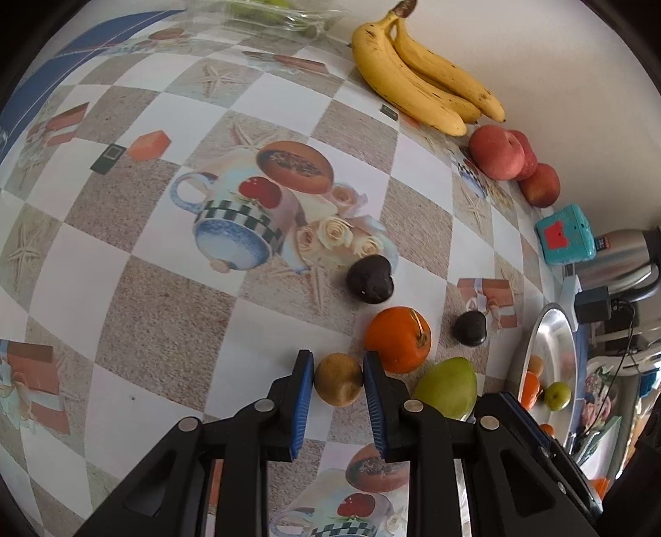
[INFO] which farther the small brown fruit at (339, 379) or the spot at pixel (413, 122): the spot at pixel (413, 122)
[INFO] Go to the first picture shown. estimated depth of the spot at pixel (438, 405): 12.7 cm
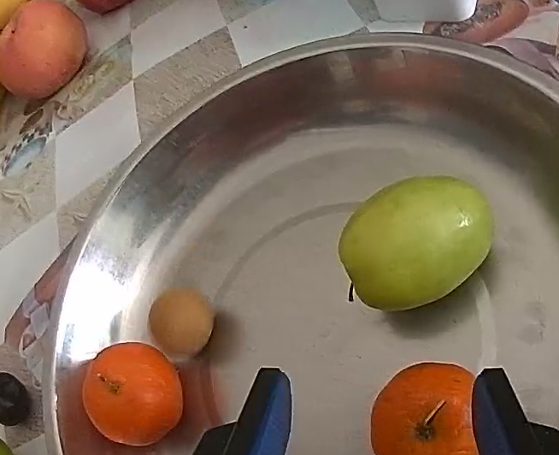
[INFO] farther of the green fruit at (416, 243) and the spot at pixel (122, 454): the spot at pixel (122, 454)
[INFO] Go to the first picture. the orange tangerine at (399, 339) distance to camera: 12.1 cm
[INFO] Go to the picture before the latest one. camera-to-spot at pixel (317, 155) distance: 15.7 cm
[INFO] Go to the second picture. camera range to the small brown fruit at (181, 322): 19.6 cm
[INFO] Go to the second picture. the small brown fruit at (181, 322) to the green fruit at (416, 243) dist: 9.6 cm
